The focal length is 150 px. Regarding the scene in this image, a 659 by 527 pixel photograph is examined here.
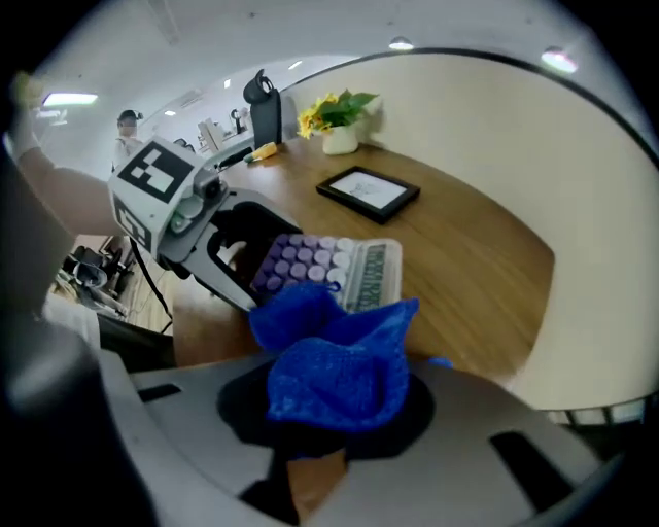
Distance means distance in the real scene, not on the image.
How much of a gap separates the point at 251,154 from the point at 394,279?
0.71m

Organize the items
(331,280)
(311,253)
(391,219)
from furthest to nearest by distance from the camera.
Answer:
(391,219)
(311,253)
(331,280)

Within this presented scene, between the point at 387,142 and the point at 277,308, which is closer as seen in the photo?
the point at 277,308

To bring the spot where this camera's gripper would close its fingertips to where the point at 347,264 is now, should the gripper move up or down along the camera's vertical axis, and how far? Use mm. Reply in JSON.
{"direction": "up", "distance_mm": 55}

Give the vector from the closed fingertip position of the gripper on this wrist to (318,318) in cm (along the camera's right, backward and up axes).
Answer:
(-0.3, -0.9, 1.3)

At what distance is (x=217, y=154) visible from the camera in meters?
0.99

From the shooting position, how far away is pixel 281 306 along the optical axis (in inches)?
4.34

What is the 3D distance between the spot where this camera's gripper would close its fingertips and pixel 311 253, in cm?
8.9

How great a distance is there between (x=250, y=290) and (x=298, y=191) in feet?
0.80

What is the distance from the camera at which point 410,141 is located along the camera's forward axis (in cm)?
31.0

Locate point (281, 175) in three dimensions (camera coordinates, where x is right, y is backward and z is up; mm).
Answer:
(-135, -376, 246)

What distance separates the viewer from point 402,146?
1.112ft

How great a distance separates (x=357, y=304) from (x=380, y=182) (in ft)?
0.79

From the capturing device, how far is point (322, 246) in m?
0.17

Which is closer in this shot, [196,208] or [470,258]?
[196,208]

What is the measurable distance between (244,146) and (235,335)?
5.207 feet

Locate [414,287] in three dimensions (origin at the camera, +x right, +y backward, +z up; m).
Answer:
(0.091, -0.157, -0.023)

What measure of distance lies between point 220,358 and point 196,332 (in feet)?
0.20

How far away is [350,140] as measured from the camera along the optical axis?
14.60 inches

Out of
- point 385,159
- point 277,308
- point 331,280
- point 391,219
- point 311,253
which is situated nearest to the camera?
point 277,308

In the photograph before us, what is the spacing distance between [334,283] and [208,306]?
0.18 metres

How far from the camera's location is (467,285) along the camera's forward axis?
0.479 ft

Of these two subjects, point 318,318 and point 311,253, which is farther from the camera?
point 311,253

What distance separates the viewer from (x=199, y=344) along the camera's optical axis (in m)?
0.15

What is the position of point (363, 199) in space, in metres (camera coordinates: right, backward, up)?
(0.053, -0.238, 0.109)

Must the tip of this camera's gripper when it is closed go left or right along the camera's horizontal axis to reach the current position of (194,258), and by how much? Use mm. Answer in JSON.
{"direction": "left", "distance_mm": 117}

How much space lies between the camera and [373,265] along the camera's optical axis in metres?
0.15
